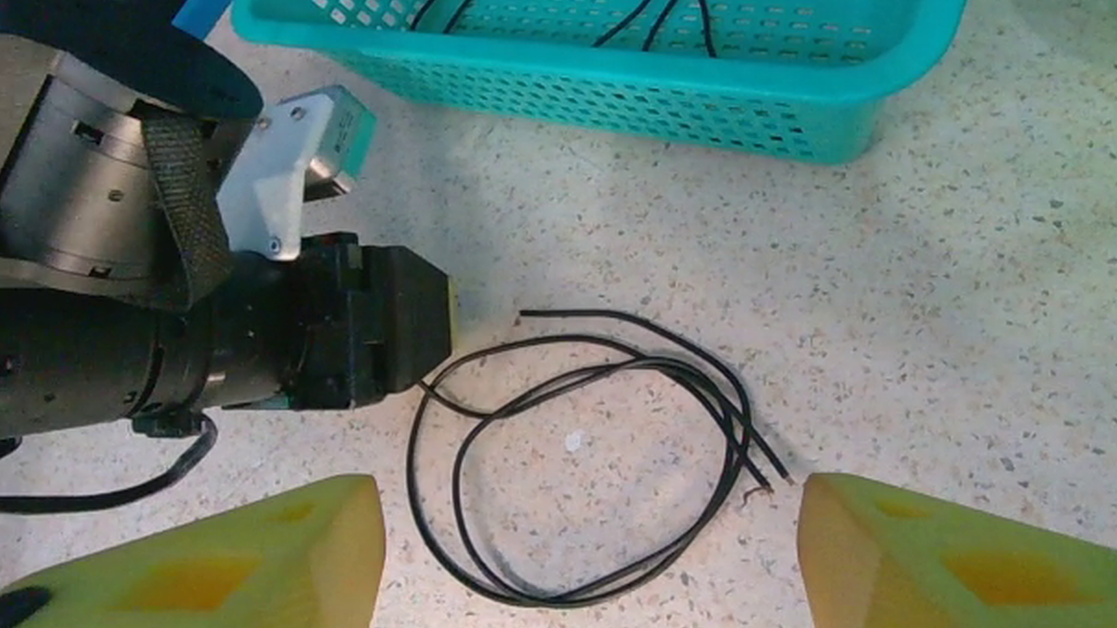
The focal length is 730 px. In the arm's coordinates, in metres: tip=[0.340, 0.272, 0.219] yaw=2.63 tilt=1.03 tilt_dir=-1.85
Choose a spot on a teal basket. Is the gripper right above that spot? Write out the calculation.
Teal basket: pixel (872, 98)
Spot straight below the gripper: (794, 606)
Error right in the image ≈ 0.056 m
Error up in the image ≈ 0.130 m
Image right, in the arm's axes = (cos(yaw), sin(yaw)) = (cos(2.63), sin(2.63)) = (-0.872, 0.490)
Image up, in the arm's axes = (-sin(yaw), cos(yaw)) = (-0.490, -0.872)
Move = error right · image right + error up · image up = 0.056 · (-0.872, 0.490) + 0.130 · (-0.490, -0.872) = (-0.113, -0.086) m
New position = tip + move = (0.340, 0.272) + (-0.113, -0.086) = (0.227, 0.186) m
Distance to move = √((-0.113)² + (-0.086)²) = 0.142 m
Lined up (within 0.02 m)? 0.142 ≥ 0.02, so no
